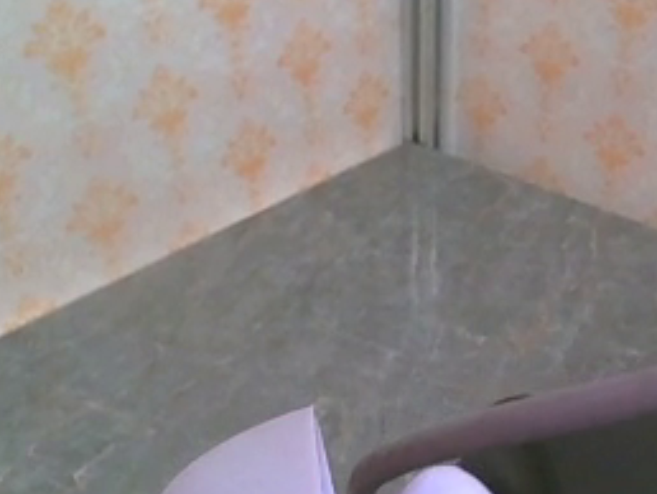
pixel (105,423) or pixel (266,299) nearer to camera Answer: pixel (105,423)
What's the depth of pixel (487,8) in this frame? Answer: 90.3 cm
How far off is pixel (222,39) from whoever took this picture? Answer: 80.1 cm
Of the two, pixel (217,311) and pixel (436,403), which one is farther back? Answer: pixel (217,311)
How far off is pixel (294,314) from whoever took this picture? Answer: 70.5 cm
